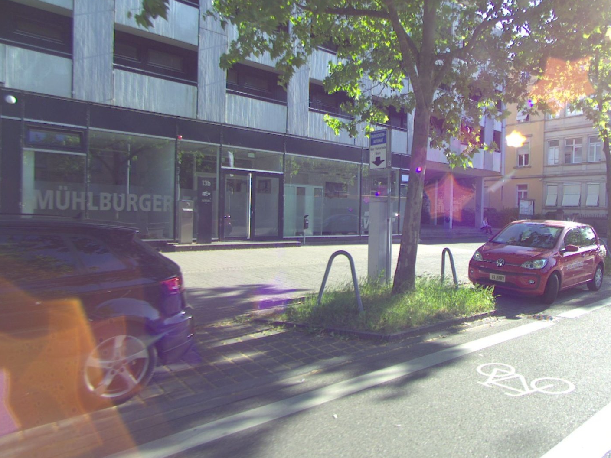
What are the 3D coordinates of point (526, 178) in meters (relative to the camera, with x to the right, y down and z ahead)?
(21.35, -4.65, 40.37)

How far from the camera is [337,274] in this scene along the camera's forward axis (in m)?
9.65

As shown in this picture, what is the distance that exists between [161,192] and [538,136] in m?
37.9

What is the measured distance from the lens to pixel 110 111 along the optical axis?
1221 cm

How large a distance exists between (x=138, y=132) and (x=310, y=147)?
633 centimetres

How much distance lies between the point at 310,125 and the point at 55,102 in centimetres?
1023

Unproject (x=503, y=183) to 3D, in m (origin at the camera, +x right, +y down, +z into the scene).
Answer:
(20.48, -4.49, 43.37)

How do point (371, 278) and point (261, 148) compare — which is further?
point (261, 148)

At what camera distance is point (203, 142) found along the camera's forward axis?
14133mm

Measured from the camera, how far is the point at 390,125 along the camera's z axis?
7.97 metres

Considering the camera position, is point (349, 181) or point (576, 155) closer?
point (349, 181)

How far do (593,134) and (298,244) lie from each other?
35.6 meters

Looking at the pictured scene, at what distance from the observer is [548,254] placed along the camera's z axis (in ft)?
25.2

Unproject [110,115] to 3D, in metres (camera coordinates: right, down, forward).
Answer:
(-5.42, -3.04, 12.23)

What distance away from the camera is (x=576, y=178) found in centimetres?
3705

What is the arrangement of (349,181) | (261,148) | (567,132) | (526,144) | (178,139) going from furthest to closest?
1. (526,144)
2. (567,132)
3. (349,181)
4. (261,148)
5. (178,139)

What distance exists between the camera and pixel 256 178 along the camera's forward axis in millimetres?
15061

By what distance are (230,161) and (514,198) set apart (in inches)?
1368

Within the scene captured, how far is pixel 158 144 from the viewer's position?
1453 centimetres

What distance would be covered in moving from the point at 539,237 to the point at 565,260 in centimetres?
167

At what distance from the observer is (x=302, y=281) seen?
8689 millimetres

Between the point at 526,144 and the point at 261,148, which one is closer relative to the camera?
the point at 261,148

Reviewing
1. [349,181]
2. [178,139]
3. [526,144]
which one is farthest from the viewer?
[526,144]
